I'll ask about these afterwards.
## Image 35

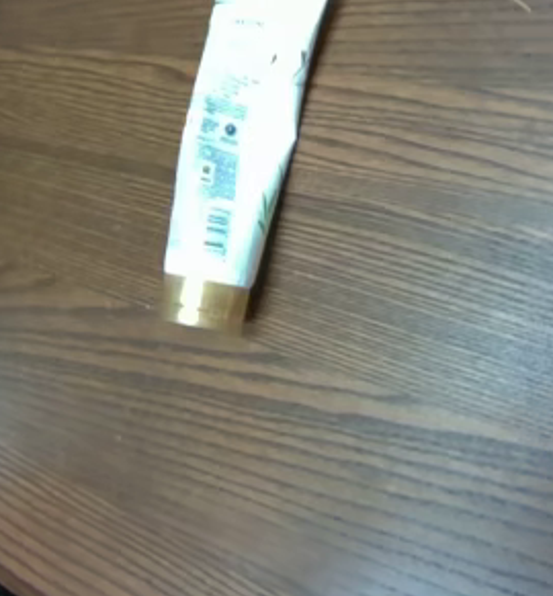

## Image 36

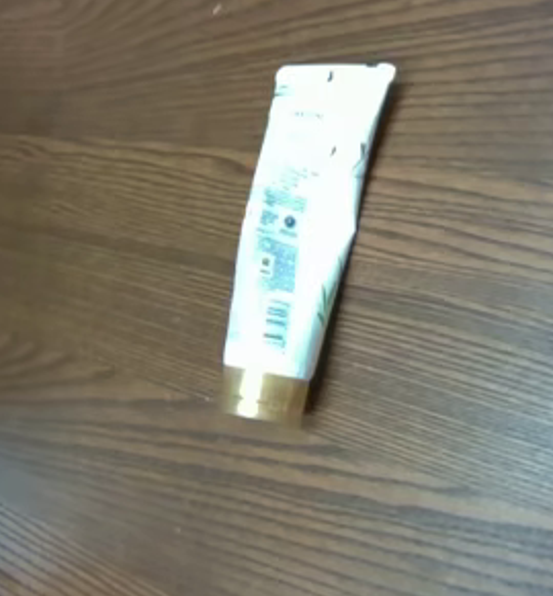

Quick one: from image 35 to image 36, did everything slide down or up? Down.
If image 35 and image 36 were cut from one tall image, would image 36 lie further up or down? Up.
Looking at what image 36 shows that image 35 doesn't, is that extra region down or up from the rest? Up.
